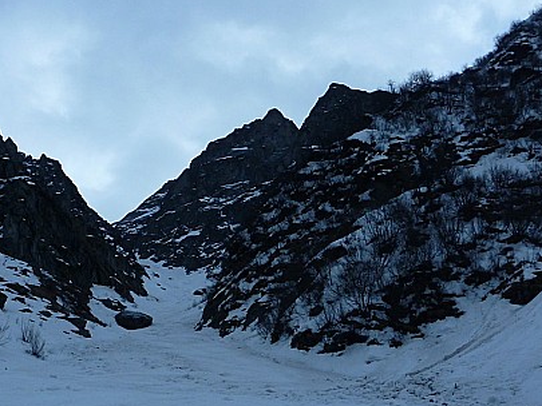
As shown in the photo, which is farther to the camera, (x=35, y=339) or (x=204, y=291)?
(x=204, y=291)

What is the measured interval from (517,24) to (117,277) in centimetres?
6910

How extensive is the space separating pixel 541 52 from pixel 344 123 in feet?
76.5

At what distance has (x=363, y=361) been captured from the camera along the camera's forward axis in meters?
21.9

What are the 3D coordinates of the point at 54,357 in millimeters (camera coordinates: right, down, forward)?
(-9416, 6732, 18976)

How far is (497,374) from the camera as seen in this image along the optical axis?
45.9 ft

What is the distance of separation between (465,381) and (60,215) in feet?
193

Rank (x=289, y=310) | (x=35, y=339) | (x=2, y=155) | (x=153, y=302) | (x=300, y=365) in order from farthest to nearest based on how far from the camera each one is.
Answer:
(x=153, y=302), (x=2, y=155), (x=289, y=310), (x=300, y=365), (x=35, y=339)

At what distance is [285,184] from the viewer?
164ft

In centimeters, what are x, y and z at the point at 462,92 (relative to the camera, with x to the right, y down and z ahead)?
(1922, -1103, 5620)

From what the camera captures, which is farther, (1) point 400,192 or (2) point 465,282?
(1) point 400,192

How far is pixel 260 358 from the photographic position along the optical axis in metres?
24.5

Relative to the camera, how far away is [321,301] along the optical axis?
2743 centimetres

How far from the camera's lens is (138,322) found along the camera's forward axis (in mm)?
42206

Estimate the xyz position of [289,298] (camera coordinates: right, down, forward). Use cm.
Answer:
(106, 609, 3023)

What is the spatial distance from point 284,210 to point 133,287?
114ft

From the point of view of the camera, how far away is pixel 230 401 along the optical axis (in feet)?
34.5

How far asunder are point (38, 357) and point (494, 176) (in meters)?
28.4

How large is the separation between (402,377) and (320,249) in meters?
17.8

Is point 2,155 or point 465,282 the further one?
point 2,155

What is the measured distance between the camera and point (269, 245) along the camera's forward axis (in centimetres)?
4330

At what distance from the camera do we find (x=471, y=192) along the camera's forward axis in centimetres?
3142

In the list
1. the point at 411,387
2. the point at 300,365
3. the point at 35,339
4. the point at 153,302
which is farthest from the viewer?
the point at 153,302
